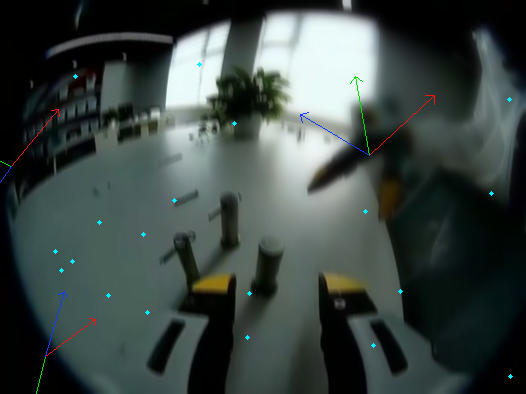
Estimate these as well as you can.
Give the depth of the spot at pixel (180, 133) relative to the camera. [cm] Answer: 82.4
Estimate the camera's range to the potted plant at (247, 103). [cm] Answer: 69.0
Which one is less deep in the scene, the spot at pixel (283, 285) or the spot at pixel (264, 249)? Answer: spot at pixel (264, 249)
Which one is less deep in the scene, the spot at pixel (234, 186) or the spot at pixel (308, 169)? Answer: spot at pixel (234, 186)
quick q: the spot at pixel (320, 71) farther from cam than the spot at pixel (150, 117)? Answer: no
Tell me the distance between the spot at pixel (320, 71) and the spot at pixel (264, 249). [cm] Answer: 256.4
